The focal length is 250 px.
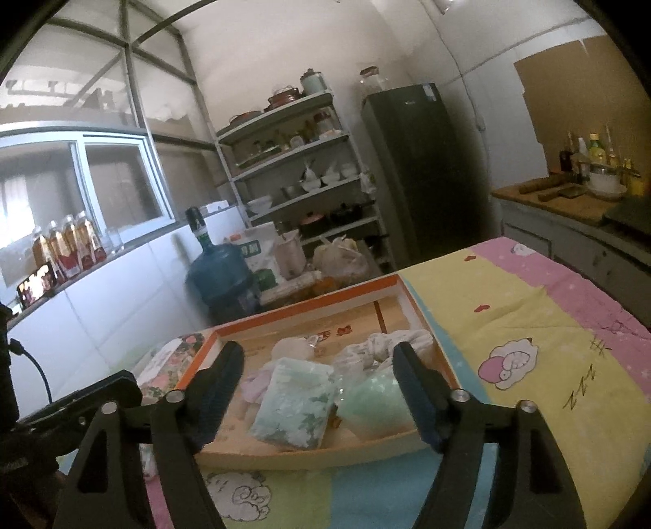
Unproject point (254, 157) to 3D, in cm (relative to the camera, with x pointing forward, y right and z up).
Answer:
(172.9, -50.5, 92.9)

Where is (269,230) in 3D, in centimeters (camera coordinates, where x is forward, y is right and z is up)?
(132.6, -27.4, 26.2)

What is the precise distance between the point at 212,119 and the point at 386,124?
5.279ft

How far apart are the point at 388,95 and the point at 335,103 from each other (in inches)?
22.18

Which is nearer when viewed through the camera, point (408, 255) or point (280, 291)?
point (280, 291)

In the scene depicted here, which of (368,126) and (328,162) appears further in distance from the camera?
(328,162)

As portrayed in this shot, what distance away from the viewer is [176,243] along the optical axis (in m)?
1.00

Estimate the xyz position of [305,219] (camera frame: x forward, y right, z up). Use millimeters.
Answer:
(2039, -122, 488)

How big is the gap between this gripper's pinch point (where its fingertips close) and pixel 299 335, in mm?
211

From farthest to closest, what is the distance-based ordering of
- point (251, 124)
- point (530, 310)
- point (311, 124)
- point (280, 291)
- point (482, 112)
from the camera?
point (311, 124)
point (251, 124)
point (482, 112)
point (280, 291)
point (530, 310)

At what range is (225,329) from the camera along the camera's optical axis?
377 mm

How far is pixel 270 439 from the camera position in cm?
15.5

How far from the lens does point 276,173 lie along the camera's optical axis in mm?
2031

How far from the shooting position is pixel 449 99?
1417 millimetres

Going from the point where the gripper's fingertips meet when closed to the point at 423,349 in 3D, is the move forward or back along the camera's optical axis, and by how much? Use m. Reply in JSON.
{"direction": "forward", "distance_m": 0.052}

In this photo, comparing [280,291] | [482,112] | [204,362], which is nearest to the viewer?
[204,362]

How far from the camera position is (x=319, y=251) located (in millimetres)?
1270

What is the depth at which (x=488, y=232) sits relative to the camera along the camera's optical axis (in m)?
1.74

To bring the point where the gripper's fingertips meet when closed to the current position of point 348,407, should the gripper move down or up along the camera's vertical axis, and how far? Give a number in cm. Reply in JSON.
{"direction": "down", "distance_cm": 4.7}

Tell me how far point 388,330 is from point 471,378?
11.9 cm

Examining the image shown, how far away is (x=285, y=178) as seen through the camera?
2.05 meters

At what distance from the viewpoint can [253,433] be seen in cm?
16.1

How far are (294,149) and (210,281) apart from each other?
124.6cm

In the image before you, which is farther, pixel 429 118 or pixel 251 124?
pixel 251 124

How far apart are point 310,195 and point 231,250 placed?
1015mm

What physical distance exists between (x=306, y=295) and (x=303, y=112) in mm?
1669

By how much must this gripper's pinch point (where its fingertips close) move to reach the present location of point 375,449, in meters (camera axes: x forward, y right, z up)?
(0.001, 0.034, -0.072)
